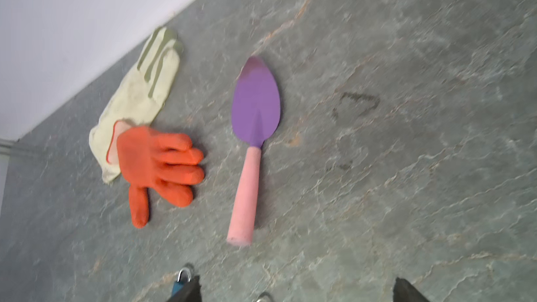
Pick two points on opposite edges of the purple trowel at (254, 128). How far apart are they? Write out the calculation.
True size ≈ 20.6 cm
Endpoints: (251, 241), (257, 57)
Size in pixels = √((257 − 251)² + (241 − 57)²) = 184 px
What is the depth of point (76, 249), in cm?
38.8
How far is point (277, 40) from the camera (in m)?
0.29
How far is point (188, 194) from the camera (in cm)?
28.6
